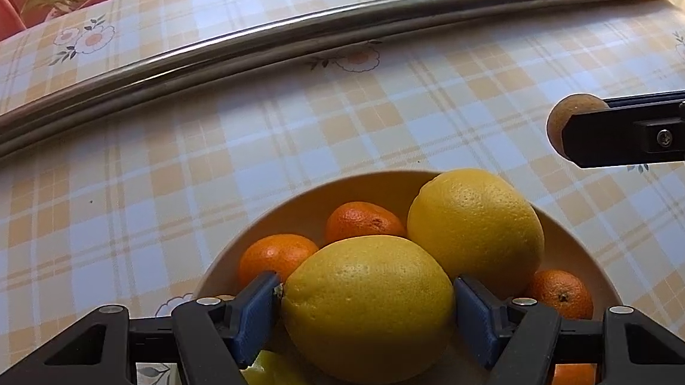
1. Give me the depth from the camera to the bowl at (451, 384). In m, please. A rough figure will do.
The camera is separated from the bowl at (451, 384) by 0.16 m.
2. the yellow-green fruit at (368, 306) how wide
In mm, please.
A gripper closing on the yellow-green fruit at (368, 306) needs an opening of about 53 mm.
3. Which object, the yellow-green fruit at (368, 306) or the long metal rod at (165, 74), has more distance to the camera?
Comparing how far the yellow-green fruit at (368, 306) and the long metal rod at (165, 74) are from the camera, the farther is the long metal rod.
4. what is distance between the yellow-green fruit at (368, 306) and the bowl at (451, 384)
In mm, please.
Measured in 3D, the distance from the yellow-green fruit at (368, 306) to the bowl at (451, 384) is 65 mm.
